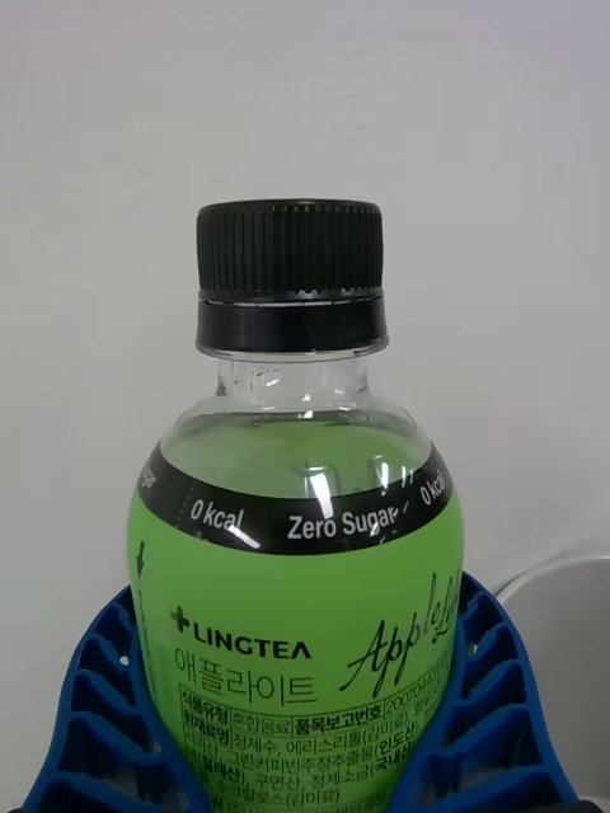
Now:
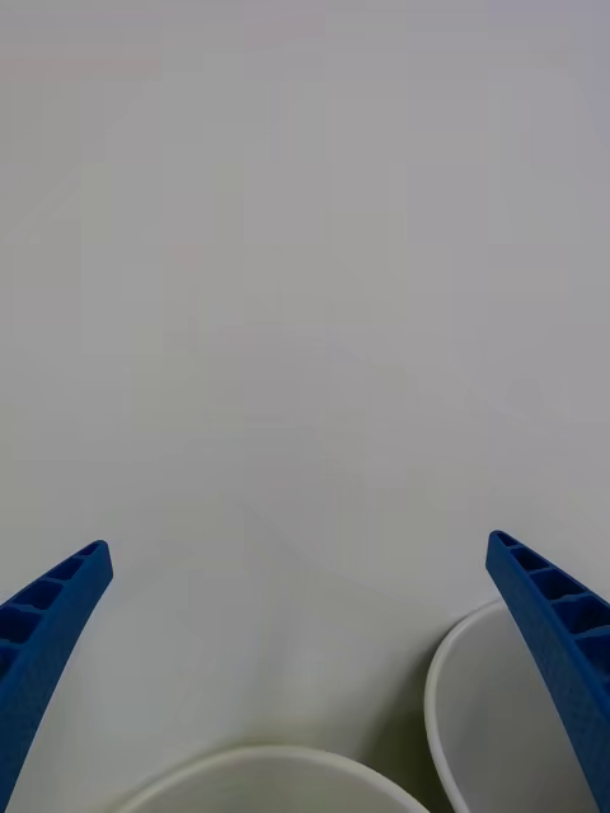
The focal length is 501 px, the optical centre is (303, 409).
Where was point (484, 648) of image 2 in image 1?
[536, 611]
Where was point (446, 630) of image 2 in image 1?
[494, 594]
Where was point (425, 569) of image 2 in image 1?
[468, 530]
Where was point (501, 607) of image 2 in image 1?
[552, 568]
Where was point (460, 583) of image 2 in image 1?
[507, 544]
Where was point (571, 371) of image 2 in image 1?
out of view
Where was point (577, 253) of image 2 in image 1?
out of view
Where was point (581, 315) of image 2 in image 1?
out of view
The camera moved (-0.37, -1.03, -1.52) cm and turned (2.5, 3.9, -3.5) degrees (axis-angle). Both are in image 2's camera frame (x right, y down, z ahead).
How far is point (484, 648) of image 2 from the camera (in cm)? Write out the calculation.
In image 1: (536, 611)
Lens distortion: small
With the camera's turn undone = (536, 611) rotated by (-2.5, -3.9, 3.5) degrees = (487, 644)
Parallax in y = 644 - 648 = -4 px, too small to triangulate
Depth by eye ≈ 34.3 cm
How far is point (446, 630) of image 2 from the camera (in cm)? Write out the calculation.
In image 1: (494, 594)
Lens distortion: small
With the camera's turn undone = (494, 594) rotated by (-2.5, -3.9, 3.5) degrees = (447, 625)
Parallax in y = 625 - 630 = -5 px, too small to triangulate
Depth by eye ≈ 33.1 cm
